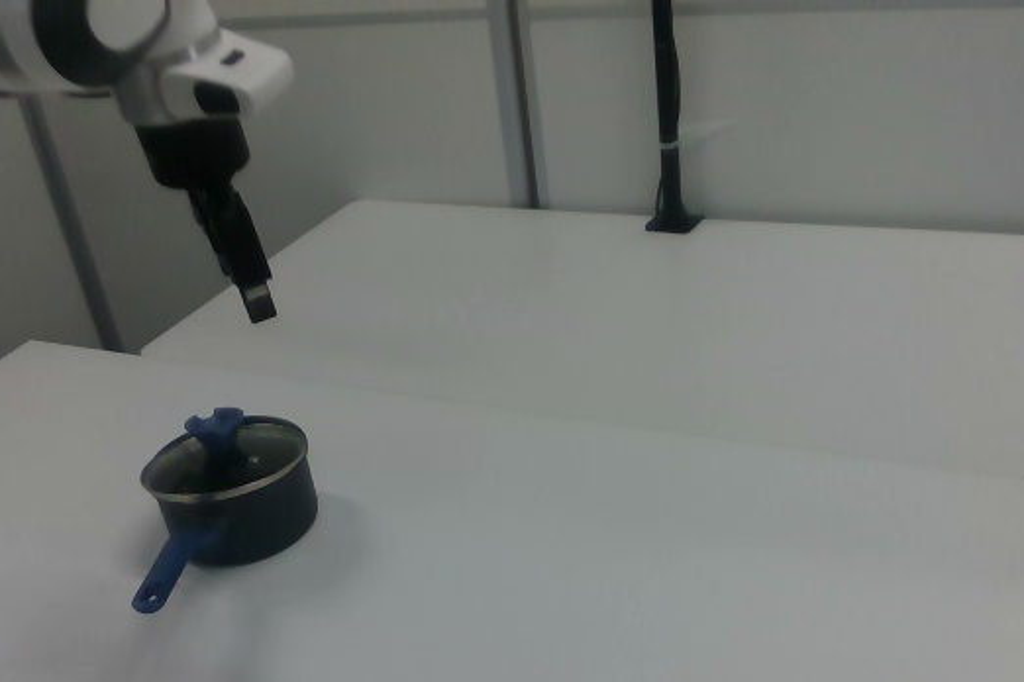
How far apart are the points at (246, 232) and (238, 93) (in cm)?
10.6
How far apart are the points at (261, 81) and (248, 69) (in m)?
0.013
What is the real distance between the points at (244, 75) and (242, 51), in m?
0.033
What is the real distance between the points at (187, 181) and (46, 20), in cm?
18.4
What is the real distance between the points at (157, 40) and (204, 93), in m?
0.045
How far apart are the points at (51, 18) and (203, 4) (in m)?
0.149
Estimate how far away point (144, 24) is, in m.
0.762
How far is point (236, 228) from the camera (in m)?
0.882
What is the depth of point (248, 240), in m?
0.889
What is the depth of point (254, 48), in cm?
85.2
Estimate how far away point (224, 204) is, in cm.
89.9
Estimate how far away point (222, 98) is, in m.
0.827
